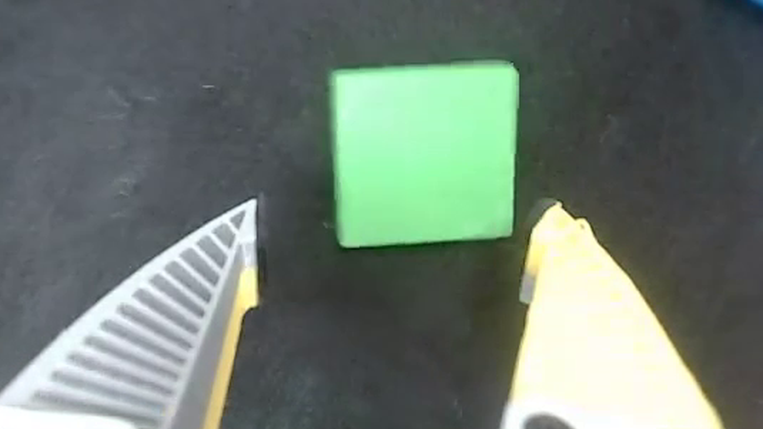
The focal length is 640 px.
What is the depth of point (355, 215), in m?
0.14
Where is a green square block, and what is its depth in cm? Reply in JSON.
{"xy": [424, 154], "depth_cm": 13.3}
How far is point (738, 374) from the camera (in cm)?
15.9
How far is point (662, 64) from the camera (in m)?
0.14
